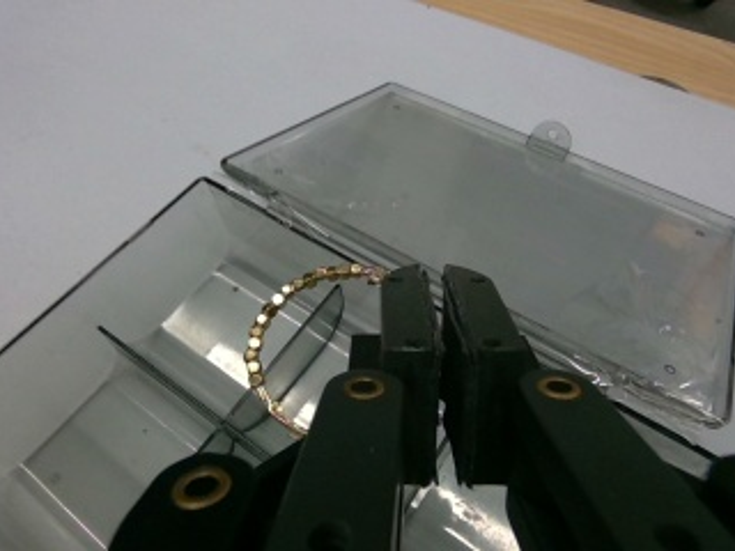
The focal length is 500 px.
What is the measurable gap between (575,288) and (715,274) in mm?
57

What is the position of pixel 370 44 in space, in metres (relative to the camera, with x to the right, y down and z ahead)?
(0.003, -0.139, 0.301)

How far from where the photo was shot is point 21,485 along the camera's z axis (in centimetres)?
17.2

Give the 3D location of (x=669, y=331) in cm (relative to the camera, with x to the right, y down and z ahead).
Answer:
(10.4, 1.9, 16.6)

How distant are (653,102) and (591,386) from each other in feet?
0.818

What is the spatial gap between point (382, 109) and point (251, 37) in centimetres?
11.3

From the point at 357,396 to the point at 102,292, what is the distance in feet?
0.436

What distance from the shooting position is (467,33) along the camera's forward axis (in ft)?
0.987

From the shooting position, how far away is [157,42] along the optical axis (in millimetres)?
315

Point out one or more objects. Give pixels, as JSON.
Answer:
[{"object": "gold bead bracelet", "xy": [279, 320]}]

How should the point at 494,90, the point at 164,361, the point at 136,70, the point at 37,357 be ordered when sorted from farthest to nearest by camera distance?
the point at 136,70 → the point at 494,90 → the point at 164,361 → the point at 37,357

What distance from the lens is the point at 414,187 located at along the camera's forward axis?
0.229m

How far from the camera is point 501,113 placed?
0.850 feet

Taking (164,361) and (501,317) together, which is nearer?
(501,317)

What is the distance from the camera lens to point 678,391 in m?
0.134

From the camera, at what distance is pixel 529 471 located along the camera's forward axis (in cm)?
6.7

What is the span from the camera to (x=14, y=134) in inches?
10.80

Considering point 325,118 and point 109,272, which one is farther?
point 325,118
